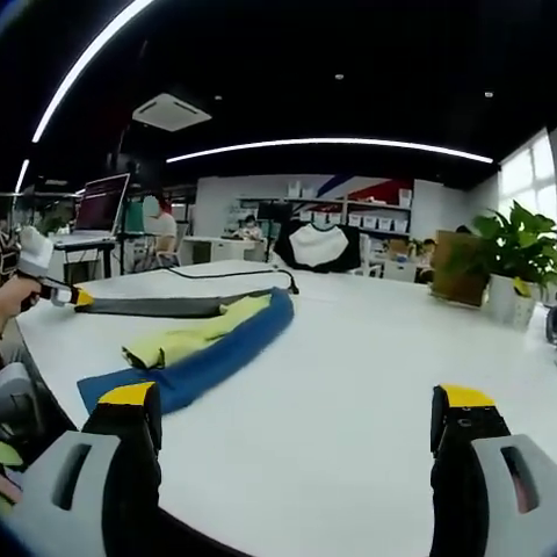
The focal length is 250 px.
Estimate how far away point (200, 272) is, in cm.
86.9
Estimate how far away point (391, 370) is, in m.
0.288
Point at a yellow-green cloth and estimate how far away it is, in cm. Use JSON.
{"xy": [153, 351], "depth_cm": 23.3}
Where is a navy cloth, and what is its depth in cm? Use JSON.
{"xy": [181, 382], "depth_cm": 21.0}
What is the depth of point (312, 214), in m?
5.457
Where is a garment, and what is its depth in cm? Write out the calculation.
Location: (308, 248)
Edges: (277, 243), (359, 251)
Apparent span = sqrt((359 - 277)**2 + (251 - 243)**2) = 82 px
True span ~ 44.7 cm
Depth = focal length * true span / apparent span = 250 * 44.7 / 82 = 136.3 cm
